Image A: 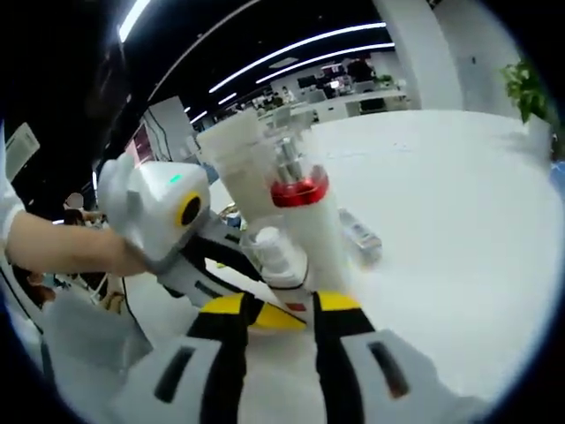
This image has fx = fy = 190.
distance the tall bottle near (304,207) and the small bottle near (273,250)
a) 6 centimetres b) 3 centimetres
b
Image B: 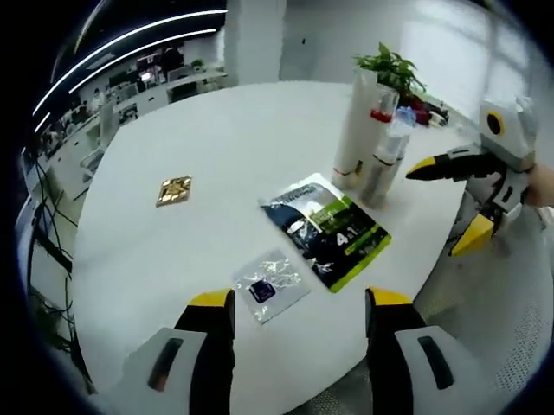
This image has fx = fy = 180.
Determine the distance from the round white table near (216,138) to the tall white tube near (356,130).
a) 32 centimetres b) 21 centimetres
a
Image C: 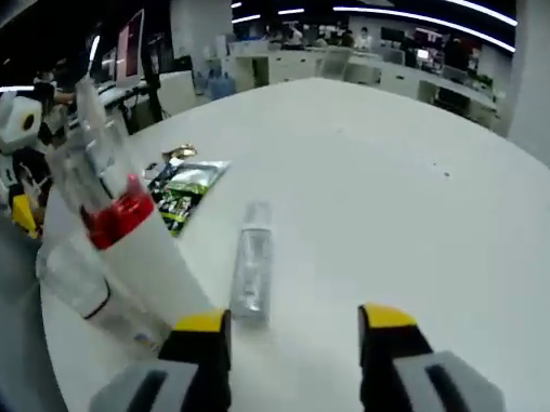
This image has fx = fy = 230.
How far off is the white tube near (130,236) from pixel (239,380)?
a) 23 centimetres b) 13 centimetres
b
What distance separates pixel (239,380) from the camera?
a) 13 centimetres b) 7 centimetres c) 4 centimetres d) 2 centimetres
a
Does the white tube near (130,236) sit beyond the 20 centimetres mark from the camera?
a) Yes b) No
b
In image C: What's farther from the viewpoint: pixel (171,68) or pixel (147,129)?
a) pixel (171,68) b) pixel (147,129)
a
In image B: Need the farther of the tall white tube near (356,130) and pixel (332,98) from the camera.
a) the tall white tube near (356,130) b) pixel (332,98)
b
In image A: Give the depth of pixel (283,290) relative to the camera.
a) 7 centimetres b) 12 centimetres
b
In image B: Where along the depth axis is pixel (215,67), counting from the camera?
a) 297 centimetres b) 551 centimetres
a
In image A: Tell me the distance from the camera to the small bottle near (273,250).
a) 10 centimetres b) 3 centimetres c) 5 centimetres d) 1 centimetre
a
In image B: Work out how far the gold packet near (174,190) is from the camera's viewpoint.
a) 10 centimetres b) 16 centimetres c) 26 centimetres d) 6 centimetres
c
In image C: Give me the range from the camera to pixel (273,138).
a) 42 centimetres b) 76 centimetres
a
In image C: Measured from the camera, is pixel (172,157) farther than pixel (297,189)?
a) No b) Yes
b
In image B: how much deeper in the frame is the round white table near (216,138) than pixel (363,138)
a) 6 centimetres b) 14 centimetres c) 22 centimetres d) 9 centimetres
b
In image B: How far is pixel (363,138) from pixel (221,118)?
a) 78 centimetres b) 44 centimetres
b
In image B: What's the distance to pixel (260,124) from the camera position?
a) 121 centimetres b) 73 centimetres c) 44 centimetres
c
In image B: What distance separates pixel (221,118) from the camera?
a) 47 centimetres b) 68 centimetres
a
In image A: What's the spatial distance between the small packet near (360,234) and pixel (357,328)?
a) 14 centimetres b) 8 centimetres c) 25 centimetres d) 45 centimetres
a
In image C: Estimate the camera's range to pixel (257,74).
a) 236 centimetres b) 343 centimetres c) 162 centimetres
b
